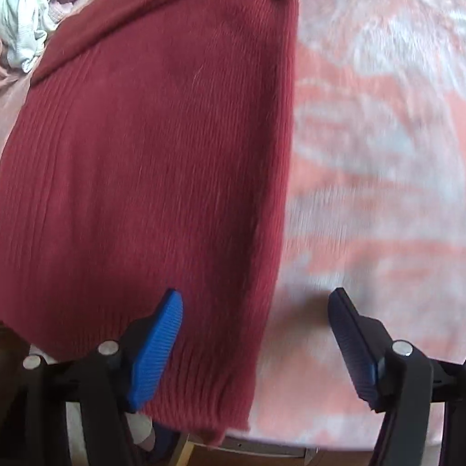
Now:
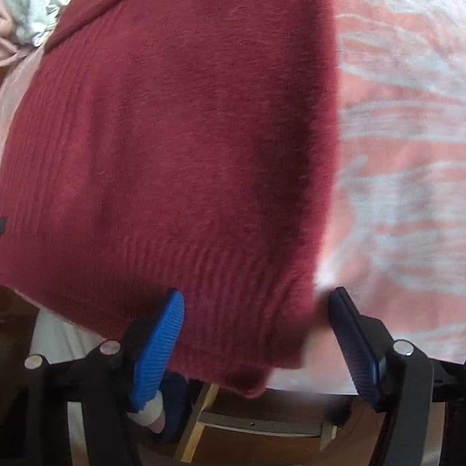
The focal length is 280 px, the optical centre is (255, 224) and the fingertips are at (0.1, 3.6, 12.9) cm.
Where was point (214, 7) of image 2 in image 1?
[181, 66]
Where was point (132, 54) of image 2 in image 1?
[106, 111]
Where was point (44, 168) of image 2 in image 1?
[31, 218]
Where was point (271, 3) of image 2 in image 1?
[233, 68]
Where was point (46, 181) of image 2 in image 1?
[33, 233]
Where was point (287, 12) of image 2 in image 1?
[247, 82]
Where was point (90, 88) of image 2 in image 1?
[69, 143]
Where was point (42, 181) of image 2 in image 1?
[29, 231]
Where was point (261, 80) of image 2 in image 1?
[217, 166]
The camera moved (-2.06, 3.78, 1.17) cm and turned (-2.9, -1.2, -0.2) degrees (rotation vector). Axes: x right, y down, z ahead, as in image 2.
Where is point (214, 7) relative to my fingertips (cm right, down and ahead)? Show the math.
In image 1: (181, 66)
Lens distortion: too large to triangulate
Estimated depth ≈ 16.5 cm
Right of the camera ≈ -3.2 cm
Down from the camera ≈ -16.7 cm
Offset = (right, down, depth) − fingertips = (-3.2, -16.7, 16.5) − (0.1, 3.6, 12.9) = (-3.3, -20.3, 3.6) cm
Would the fingertips close on that exact spot? no
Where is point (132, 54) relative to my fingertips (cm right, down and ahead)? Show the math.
In image 1: (106, 111)
Lens distortion: too large to triangulate
Estimated depth ≈ 19.4 cm
Right of the camera ≈ -10.8 cm
Down from the camera ≈ -14.9 cm
Offset = (right, down, depth) − fingertips = (-10.8, -14.9, 19.4) − (0.1, 3.6, 12.9) = (-10.9, -18.5, 6.5) cm
Would the fingertips close on that exact spot? no
